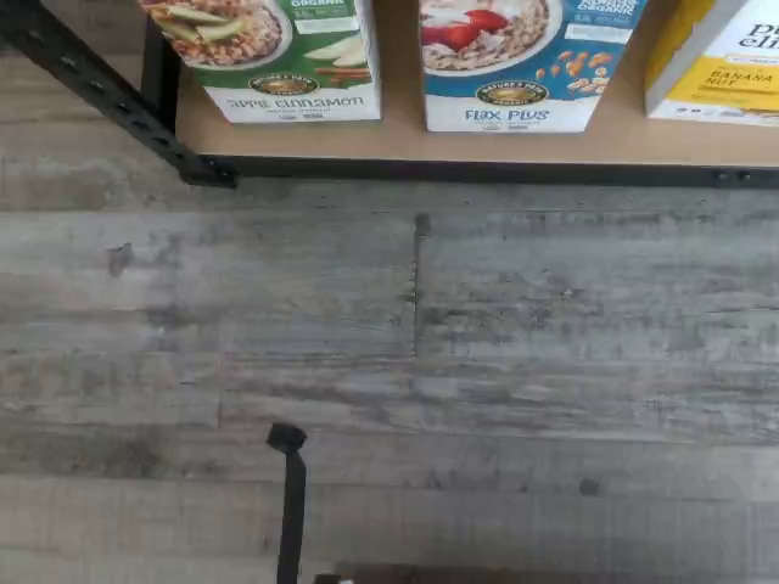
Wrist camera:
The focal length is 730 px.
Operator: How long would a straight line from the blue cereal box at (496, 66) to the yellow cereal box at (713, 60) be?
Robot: 14.0 cm
